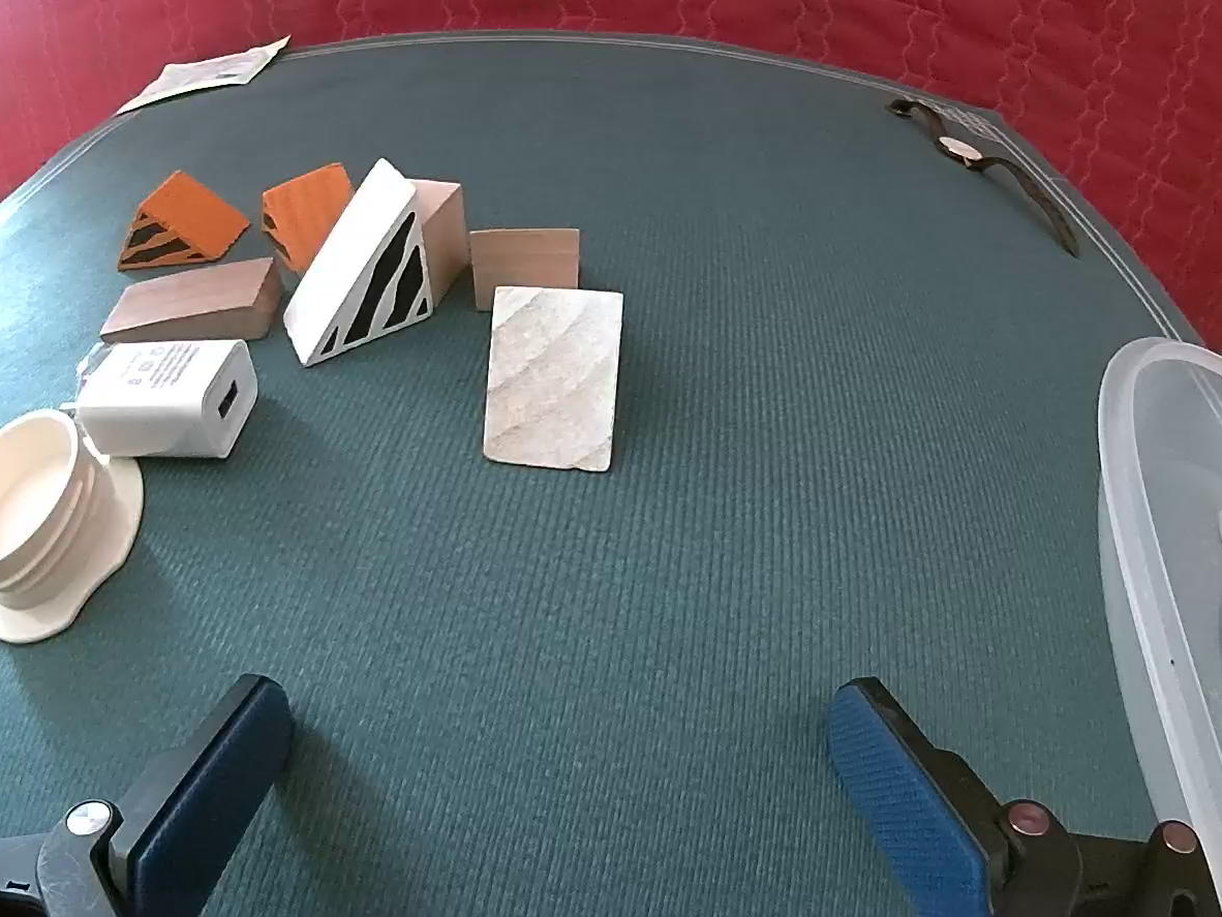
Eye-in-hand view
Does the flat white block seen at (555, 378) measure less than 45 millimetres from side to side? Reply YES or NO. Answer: YES
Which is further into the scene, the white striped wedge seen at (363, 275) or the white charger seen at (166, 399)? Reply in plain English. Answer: Between the white striped wedge seen at (363, 275) and the white charger seen at (166, 399), the greater distance from the camera belongs to the white striped wedge.
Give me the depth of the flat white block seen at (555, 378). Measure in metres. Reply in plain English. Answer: Along the camera's viewing axis, the flat white block seen at (555, 378) is 0.143 metres out.
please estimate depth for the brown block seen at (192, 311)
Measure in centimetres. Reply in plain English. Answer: The brown block seen at (192, 311) has a depth from the camera of 16.6 centimetres.
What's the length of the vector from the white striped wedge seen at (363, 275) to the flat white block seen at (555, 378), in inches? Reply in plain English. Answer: As the crow flies, the white striped wedge seen at (363, 275) to the flat white block seen at (555, 378) is 2.4 inches.
